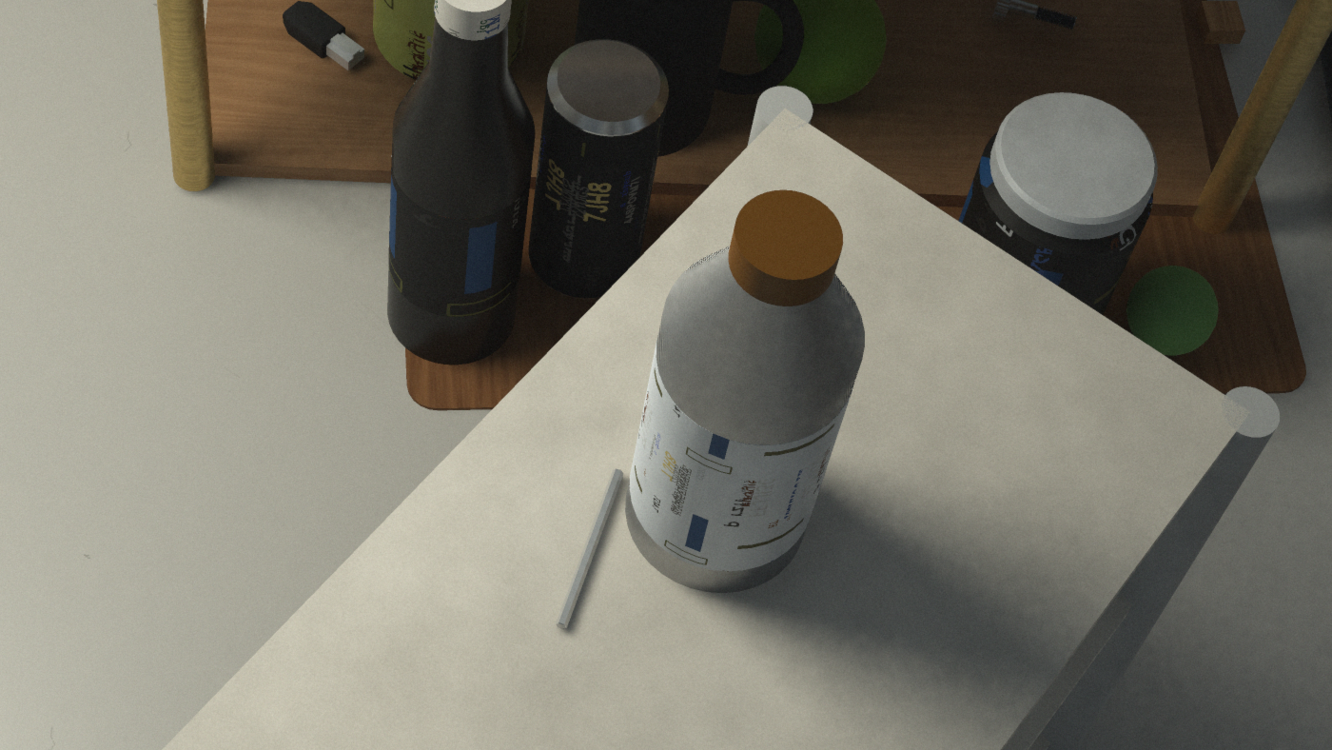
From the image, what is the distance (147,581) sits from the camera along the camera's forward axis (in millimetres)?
1065

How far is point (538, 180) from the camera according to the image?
1118mm

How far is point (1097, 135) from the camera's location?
108.1cm

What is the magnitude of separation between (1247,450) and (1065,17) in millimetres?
467

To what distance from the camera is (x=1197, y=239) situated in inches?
48.31

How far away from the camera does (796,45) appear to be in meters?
1.163

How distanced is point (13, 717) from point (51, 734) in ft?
0.059

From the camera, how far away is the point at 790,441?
2.329 feet

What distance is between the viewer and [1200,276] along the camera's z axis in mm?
1167

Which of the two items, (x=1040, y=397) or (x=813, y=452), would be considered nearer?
(x=813, y=452)

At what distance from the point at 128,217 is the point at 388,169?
0.124 metres

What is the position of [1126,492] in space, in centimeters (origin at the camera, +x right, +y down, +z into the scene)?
(15.4, 3.9, 82.4)

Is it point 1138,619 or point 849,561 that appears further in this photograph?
point 1138,619

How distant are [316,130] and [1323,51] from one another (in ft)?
1.717

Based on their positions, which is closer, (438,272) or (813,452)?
(813,452)

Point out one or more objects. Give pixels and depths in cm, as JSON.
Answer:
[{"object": "bottle", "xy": [745, 399], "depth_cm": 69.3}, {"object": "ball", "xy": [1172, 309], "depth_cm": 115.4}]

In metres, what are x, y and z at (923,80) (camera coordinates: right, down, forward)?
(0.130, -0.149, 1.249)

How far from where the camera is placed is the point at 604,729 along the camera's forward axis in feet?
2.484
